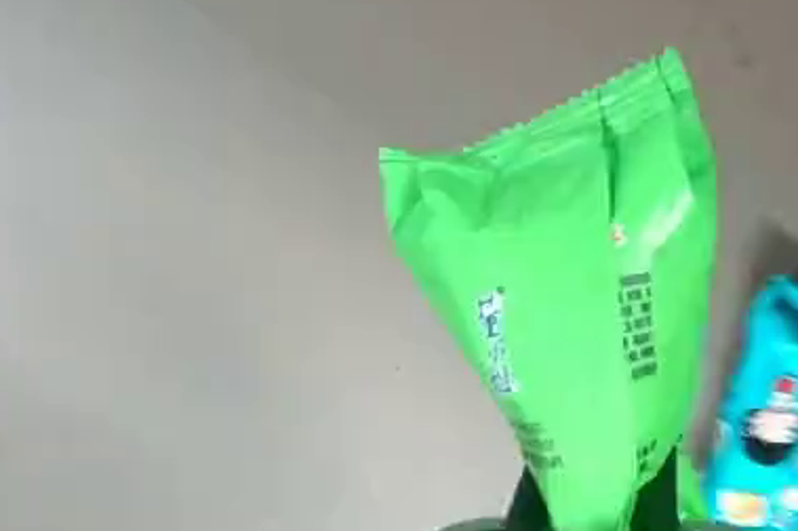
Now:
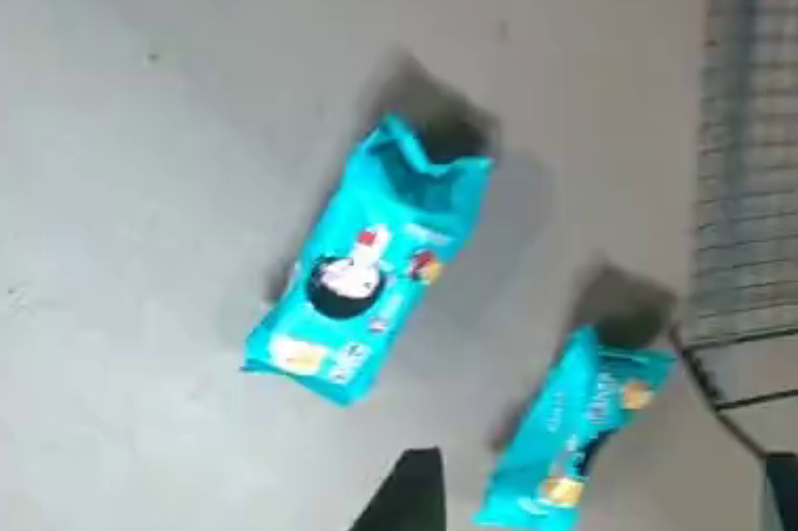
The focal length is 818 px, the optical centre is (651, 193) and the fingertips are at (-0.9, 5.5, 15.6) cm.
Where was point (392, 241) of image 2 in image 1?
out of view
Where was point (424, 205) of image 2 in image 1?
out of view
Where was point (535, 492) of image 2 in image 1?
out of view
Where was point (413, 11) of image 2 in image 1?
[769, 182]
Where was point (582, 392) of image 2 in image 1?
out of view
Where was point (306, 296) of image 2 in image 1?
[739, 449]
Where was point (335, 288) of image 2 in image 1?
[764, 437]
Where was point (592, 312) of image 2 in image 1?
out of view
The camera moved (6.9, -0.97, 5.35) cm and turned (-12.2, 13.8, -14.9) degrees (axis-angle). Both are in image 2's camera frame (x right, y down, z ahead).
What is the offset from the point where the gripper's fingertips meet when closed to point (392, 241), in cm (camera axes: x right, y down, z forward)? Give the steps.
Match in image 1: out of view, so can't triangulate
Estimated depth ≈ 32.4 cm
Right of the camera = (x − centre x) × depth / focal length = (392 − 651) × 32.4 / 818 = -10.3 cm
Down from the camera = (y − centre y) × depth / focal length = (241 − 193) × 32.4 / 818 = 1.9 cm
Offset = (right, down, depth) − fingertips = (-10.3, 1.9, 32.4) − (-0.9, 5.5, 15.6) = (-9.4, -3.6, 16.8) cm
Would the fingertips close on that exact spot? no
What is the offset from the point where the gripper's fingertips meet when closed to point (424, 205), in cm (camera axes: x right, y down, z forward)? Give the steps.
Match in image 1: out of view, so can't triangulate
Estimated depth ≈ 32.3 cm
Right of the camera = (x − centre x) × depth / focal length = (424 − 651) × 32.3 / 818 = -9.0 cm
Down from the camera = (y − centre y) × depth / focal length = (205 − 193) × 32.3 / 818 = 0.5 cm
Offset = (right, down, depth) − fingertips = (-9.0, 0.5, 32.3) − (-0.9, 5.5, 15.6) = (-8.1, -5.0, 16.7) cm
Would the fingertips close on that exact spot? no
